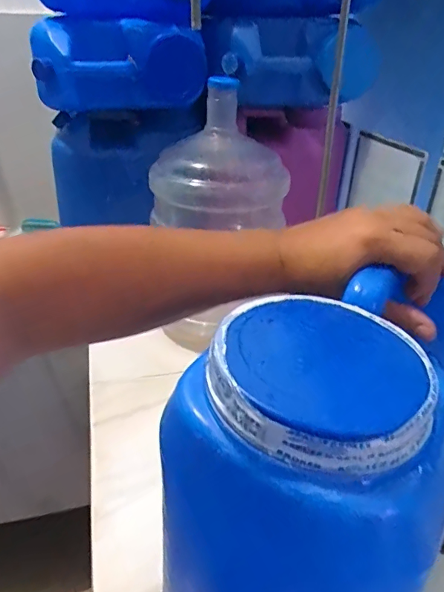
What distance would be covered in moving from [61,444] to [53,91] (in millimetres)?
825

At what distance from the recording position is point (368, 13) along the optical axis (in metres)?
0.829

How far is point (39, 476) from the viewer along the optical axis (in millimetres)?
1151

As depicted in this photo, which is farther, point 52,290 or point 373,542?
point 52,290

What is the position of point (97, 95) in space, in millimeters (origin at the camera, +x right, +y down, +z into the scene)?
(-249, -399, 868)

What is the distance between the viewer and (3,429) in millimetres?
1077

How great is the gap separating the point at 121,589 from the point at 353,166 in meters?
0.909

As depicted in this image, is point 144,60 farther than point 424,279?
Yes

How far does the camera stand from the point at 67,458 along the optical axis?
115.6 cm

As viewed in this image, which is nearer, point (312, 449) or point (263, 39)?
point (312, 449)

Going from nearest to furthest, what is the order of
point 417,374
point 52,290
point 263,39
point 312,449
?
point 312,449 → point 417,374 → point 52,290 → point 263,39

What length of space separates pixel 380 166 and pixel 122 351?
0.693 metres

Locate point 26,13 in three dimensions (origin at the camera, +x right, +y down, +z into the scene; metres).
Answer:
(-0.544, -0.785, 1.187)

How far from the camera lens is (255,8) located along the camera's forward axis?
858 millimetres

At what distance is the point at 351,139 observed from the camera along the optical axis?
3.363ft

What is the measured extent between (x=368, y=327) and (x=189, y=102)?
0.781m

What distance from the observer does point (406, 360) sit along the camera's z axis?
254 millimetres

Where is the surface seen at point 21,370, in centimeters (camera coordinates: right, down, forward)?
(-44.7, 16.6, 100.2)

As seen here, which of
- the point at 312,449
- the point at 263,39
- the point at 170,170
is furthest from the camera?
the point at 263,39

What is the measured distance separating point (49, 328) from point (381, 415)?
222 millimetres

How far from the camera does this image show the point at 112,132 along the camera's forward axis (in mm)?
922

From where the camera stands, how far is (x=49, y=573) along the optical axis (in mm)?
1313

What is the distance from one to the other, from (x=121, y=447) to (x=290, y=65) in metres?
0.764
